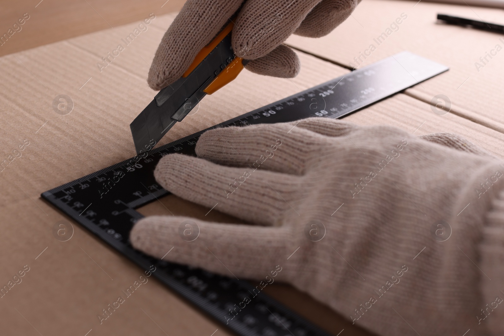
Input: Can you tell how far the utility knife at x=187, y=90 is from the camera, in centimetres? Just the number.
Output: 32.6
